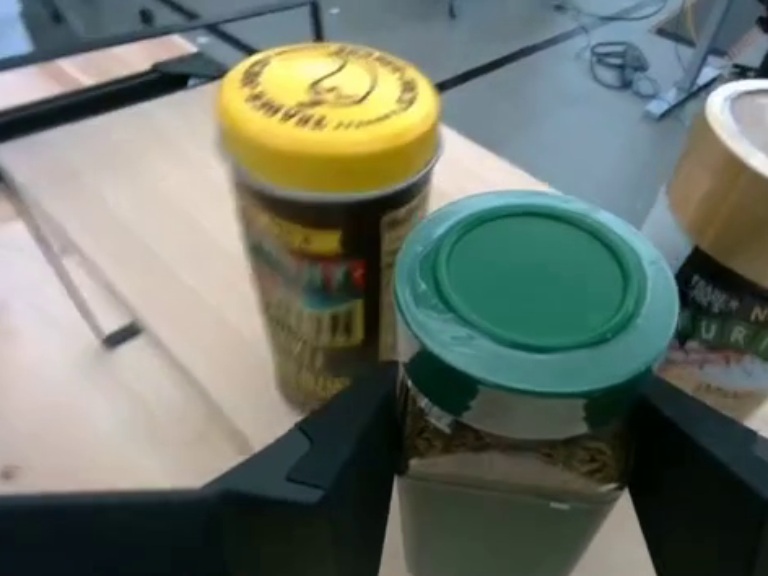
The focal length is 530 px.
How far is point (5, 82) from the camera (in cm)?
54.5
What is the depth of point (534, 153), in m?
2.05
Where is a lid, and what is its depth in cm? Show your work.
Pixel: (329, 106)
Opposite edges: (218, 118), (438, 118)
Span in pixels = 438 - 218 = 220 px
Real span: about 4.6 cm
Depth = focal length * real span / span in pixels = 530 * 4.6 / 220 = 11.1 cm
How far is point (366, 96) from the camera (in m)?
0.11
